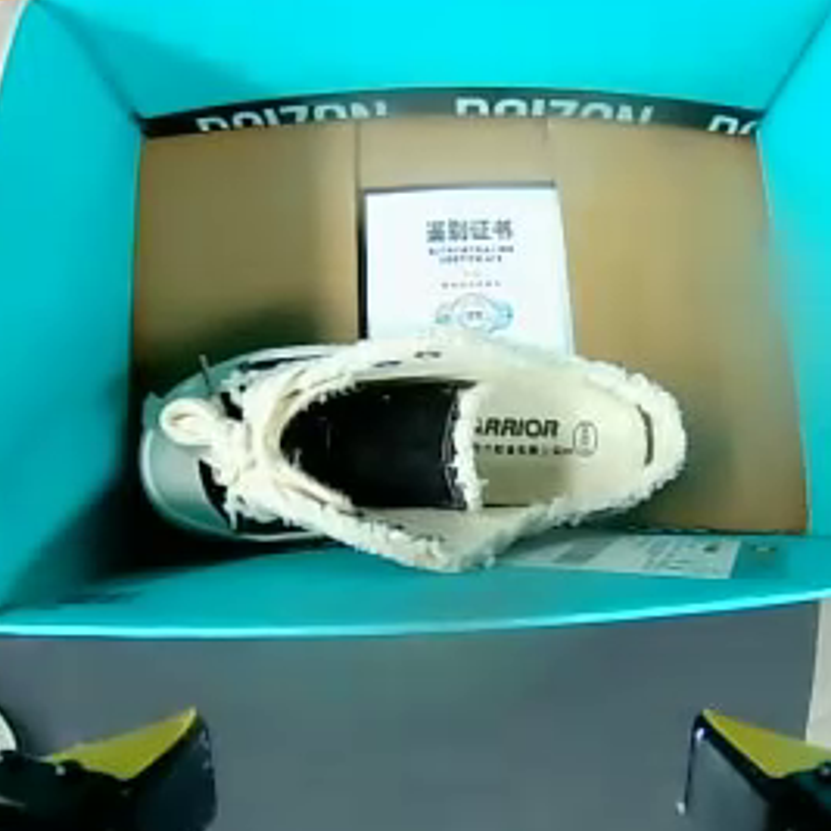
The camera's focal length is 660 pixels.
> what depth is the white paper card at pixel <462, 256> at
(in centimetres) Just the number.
34.6
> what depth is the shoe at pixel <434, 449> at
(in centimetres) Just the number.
26.4
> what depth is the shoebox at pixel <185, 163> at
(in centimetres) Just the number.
34.0
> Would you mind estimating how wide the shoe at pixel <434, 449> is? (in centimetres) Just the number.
8.7
